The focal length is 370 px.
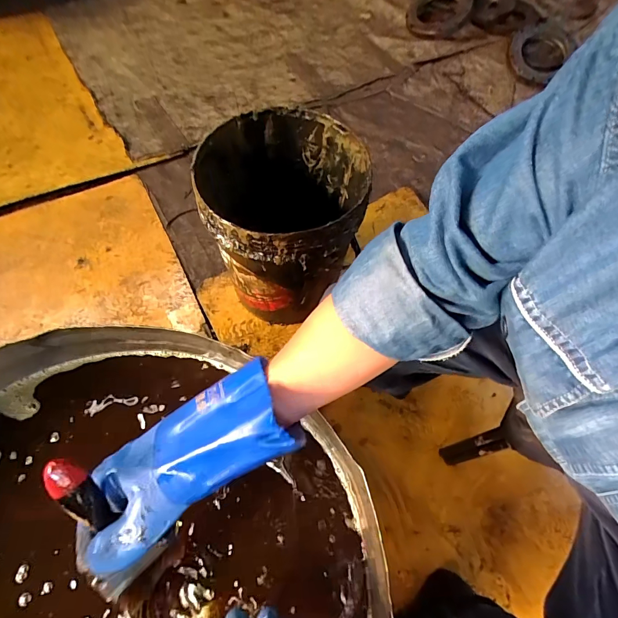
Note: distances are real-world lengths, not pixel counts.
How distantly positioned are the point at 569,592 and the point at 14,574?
559 millimetres

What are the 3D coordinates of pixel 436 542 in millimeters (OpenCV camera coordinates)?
(228, 417, 659)

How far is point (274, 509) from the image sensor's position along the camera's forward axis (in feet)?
1.36

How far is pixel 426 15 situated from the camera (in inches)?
51.38

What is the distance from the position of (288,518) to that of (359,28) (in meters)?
1.31

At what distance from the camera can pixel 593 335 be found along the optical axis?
21.9cm

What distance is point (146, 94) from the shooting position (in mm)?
1098

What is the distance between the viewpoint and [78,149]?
103.7cm

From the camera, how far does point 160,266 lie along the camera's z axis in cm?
88.0

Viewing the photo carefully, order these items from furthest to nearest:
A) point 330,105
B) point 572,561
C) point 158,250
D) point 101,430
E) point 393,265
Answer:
point 330,105 → point 158,250 → point 101,430 → point 572,561 → point 393,265

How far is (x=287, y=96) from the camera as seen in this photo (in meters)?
1.03

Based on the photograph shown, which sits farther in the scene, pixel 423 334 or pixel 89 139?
pixel 89 139

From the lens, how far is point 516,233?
230 millimetres

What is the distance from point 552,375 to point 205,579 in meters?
0.38

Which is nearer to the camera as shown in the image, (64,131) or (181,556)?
(181,556)

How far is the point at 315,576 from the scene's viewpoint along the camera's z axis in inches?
15.34

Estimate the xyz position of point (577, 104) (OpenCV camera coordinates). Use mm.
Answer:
(140, -107, 193)

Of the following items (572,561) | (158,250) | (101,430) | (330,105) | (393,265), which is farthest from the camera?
(330,105)

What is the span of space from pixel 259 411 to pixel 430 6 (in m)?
1.62

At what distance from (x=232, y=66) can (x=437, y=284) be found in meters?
1.04

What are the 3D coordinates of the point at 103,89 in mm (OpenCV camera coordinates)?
(-622, -664, 1117)

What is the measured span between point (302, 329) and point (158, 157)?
33.63 inches

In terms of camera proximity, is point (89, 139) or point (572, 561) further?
point (89, 139)
